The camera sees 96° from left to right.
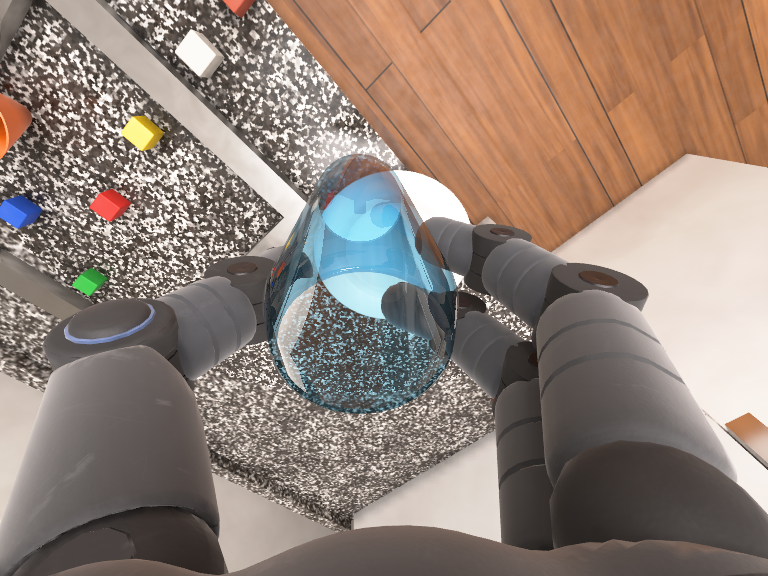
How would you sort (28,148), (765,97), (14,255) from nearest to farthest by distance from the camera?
(28,148) → (14,255) → (765,97)

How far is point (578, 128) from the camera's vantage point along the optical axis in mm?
1378

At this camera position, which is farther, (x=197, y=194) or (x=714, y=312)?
(x=714, y=312)

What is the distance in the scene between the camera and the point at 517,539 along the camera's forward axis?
68 millimetres

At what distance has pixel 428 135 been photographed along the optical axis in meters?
1.352

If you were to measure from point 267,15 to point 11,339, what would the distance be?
698 mm

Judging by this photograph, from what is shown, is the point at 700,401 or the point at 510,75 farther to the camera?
the point at 510,75

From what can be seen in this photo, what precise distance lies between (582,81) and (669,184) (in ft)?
1.848

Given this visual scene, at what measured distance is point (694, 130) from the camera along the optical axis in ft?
4.638

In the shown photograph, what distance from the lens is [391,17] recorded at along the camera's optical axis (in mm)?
1165

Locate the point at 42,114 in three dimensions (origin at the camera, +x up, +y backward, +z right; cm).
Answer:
(22.8, -45.3, -44.9)

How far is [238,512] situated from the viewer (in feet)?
4.281

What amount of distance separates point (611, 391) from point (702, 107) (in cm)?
194.8

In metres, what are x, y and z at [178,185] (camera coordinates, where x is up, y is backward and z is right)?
(0.151, -0.507, -0.302)

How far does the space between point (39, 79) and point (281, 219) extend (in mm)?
333

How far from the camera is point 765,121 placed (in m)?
1.416

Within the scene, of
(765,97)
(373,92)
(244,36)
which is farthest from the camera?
(765,97)

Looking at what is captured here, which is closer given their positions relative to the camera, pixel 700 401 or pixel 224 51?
pixel 224 51

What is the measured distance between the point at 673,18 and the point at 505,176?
74.4 cm

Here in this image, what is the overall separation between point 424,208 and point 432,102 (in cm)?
95.7

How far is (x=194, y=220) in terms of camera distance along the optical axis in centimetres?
53.4

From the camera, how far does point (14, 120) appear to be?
403 mm

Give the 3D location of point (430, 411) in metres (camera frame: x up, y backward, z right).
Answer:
(-0.279, -0.778, 0.105)
